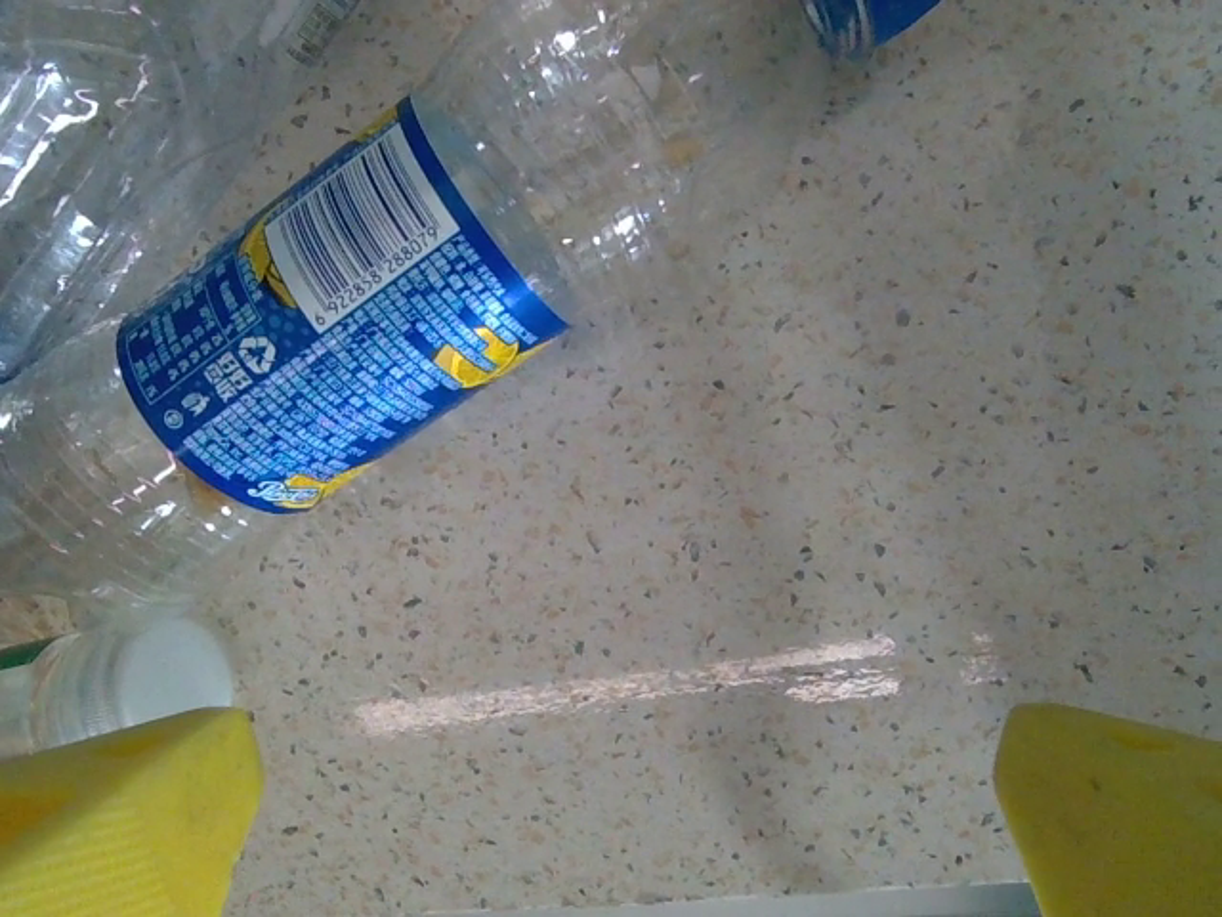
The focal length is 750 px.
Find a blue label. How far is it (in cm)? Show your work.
Pixel: (363, 306)
Edge pixels: (252, 223), (402, 440)
Size in the image = sqrt((402 - 252)^2 + (440 - 223)^2) = 264 px
True size: about 5.0 cm
Distance = focal length * true size / size in the image = 750 * 5.0 / 264 = 14.2 cm
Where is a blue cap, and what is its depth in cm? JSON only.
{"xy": [850, 33], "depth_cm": 15.6}
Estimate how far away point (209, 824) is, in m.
0.084
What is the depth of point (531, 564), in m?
0.201
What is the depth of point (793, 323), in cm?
18.3
